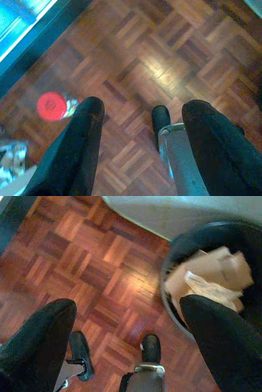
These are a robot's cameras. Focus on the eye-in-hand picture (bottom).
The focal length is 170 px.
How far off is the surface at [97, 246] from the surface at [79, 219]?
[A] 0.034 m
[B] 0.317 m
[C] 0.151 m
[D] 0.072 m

[C] 0.151 m

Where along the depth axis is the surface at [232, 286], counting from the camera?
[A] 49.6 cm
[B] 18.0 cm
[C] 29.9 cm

[A] 49.6 cm

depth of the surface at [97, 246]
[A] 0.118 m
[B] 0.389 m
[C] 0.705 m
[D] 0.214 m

[C] 0.705 m

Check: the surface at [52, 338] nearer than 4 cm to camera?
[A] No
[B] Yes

[A] No

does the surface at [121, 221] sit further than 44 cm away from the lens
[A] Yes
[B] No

[A] Yes

